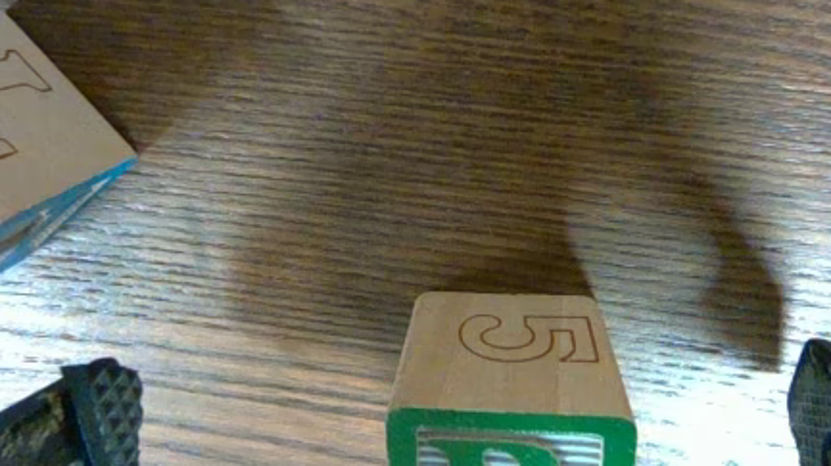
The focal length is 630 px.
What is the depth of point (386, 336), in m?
0.109
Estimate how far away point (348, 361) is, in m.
0.111
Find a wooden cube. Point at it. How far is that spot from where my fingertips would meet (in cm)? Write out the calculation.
Where the fingertips would meet: pixel (440, 391), depth ≈ 9.5 cm
Wooden cube: pixel (511, 430), depth ≈ 7.5 cm
Forward = object depth - fingertip depth = 7.5 - 9.5 = -2.0 cm
Right of the fingertips ≈ 0.9 cm
Down from the fingertips ≈ -0.3 cm
Total distance = √(forward² + right² + down²) = √((-2.0)² + 0.9² + (-0.3)²) = 2.2 cm
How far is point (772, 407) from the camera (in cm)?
10.6
